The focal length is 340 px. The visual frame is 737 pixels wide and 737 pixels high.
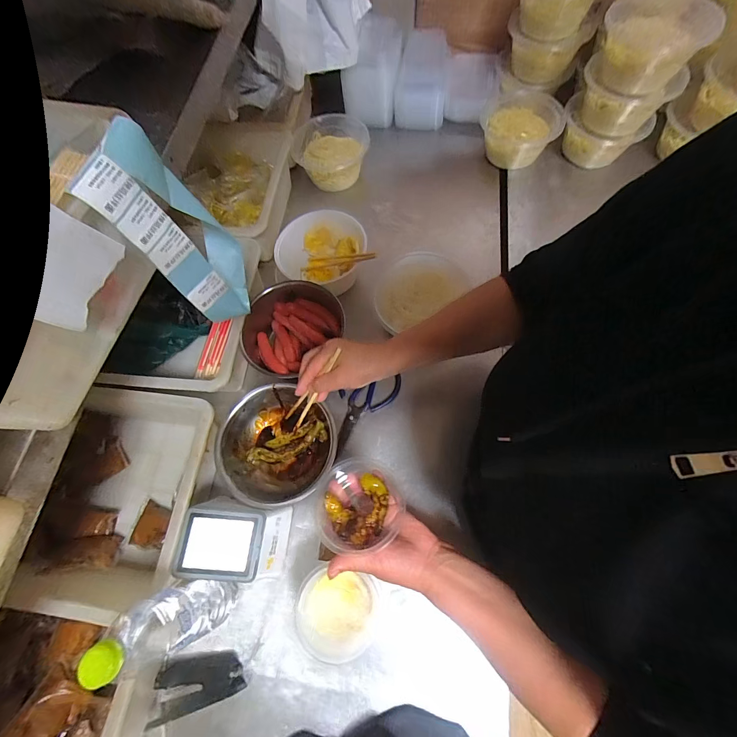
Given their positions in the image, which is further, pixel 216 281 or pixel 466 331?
pixel 466 331

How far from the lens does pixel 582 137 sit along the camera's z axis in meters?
0.695

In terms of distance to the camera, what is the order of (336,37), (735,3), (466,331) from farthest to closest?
(336,37) → (735,3) → (466,331)

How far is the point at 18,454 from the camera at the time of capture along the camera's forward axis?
30.0cm

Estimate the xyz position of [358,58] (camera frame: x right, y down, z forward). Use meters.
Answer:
(-0.021, -0.651, 0.712)

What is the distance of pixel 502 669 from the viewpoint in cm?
31.5

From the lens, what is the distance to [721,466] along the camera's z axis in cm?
15.8

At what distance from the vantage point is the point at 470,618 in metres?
0.334

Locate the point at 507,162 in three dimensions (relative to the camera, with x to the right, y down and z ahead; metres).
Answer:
(0.301, -0.447, 0.734)

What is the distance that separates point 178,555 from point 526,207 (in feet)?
2.871

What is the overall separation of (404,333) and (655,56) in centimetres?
66.3

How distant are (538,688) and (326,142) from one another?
0.942m

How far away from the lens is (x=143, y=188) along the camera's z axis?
0.273 m

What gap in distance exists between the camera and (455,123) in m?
0.803

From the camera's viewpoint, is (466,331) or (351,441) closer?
(466,331)

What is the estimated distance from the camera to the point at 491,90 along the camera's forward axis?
2.642 ft

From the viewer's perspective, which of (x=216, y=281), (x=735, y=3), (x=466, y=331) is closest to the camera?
(x=216, y=281)

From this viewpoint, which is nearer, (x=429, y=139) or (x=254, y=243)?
(x=254, y=243)

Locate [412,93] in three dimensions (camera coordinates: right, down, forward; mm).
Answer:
(96, -597, 736)

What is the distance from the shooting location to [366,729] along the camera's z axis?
0.431 m

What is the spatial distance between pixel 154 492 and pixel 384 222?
673mm

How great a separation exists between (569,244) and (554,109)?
0.605 m

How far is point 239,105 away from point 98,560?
0.878 metres
